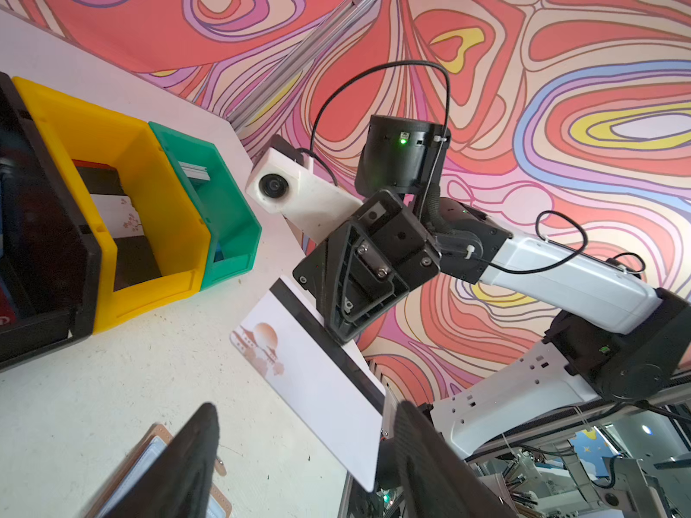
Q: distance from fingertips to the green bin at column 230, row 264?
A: 304 millimetres.
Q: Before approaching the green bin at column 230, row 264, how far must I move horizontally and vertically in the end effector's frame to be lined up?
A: Left: 98 millimetres, down: 94 millimetres.
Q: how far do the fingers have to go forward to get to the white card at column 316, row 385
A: 27 millimetres.
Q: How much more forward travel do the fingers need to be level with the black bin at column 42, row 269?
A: 120 millimetres.
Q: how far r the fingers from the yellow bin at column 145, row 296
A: 213 millimetres.
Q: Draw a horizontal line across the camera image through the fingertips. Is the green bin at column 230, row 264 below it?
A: No.
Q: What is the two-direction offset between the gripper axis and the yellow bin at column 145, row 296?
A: Left: 141 millimetres, down: 57 millimetres.
